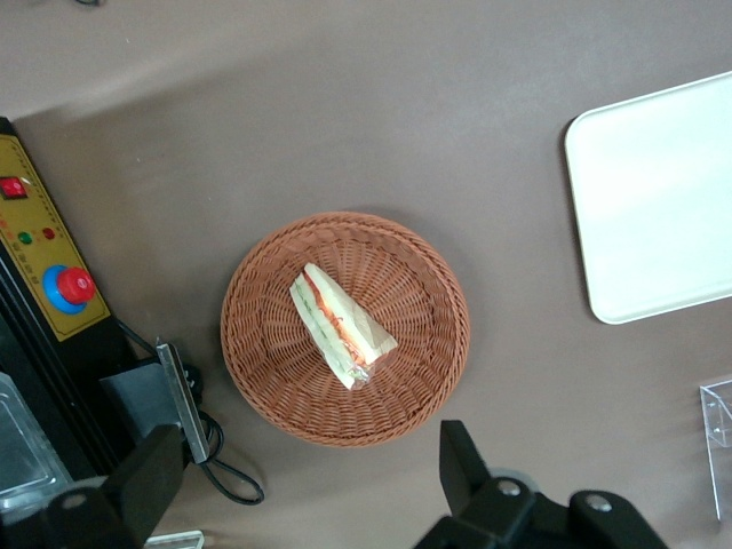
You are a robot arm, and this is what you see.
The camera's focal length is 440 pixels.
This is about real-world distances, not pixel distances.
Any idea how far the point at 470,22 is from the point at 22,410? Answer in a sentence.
They're about 649 millimeters apart.

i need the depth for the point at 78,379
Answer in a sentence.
The point at 78,379 sits about 473 millimeters away.

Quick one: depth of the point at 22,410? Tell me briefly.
479 millimeters.

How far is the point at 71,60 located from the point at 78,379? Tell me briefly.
Somewhere around 358 millimeters.

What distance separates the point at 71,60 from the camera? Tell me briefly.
Depth: 500 millimeters.

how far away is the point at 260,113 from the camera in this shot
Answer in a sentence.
It's about 512 millimeters away.

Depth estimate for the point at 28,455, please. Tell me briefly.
Close to 501 millimeters.

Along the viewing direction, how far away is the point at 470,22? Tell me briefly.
Close to 488 millimeters.

